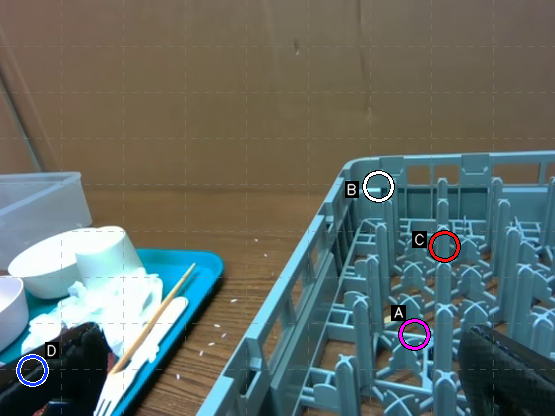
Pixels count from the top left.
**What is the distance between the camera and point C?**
31.9cm.

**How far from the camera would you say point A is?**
30.0cm.

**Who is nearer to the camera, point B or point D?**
Point D.

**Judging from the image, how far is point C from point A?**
7.9cm.

